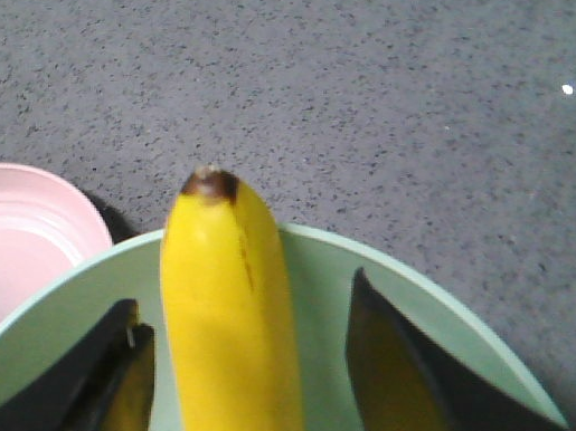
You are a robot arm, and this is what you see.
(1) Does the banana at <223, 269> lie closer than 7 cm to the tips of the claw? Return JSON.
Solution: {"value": true}
